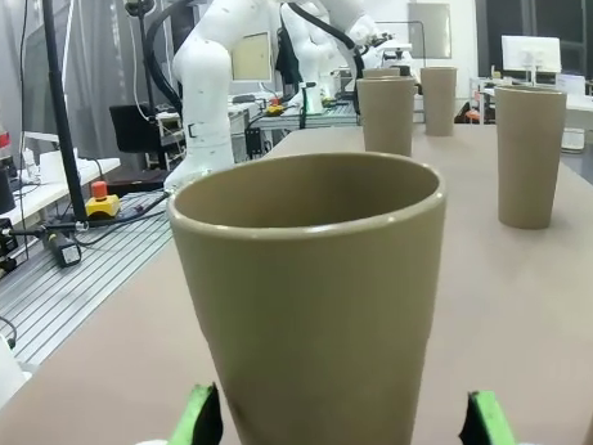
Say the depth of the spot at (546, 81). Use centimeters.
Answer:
449.9
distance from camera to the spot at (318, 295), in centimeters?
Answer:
11.2
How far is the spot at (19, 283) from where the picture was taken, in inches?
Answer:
32.3
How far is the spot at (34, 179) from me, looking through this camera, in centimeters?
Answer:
118.1
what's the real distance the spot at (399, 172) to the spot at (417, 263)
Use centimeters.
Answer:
5.9
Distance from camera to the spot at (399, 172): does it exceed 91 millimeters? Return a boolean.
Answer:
True
